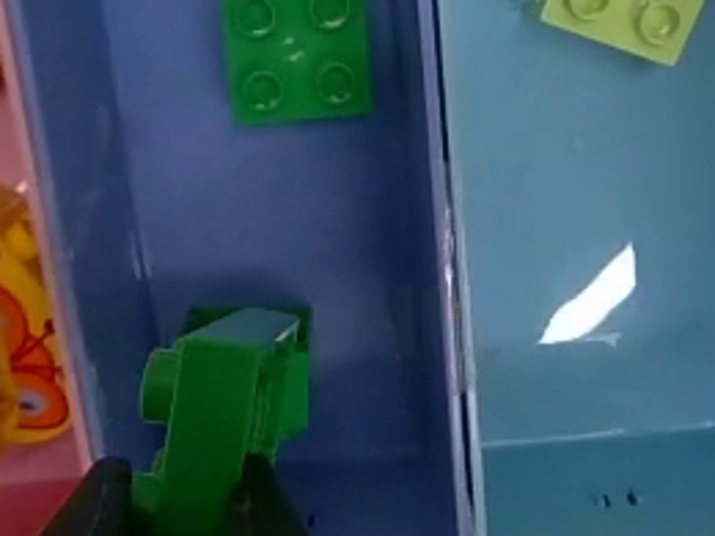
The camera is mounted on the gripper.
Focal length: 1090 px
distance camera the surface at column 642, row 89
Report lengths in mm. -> ~267 mm
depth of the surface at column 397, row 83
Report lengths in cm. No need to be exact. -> ~26 cm
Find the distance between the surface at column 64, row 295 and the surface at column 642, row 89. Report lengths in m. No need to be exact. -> ~0.15 m
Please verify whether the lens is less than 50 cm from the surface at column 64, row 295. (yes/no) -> yes
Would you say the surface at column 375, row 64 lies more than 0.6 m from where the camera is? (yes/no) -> no
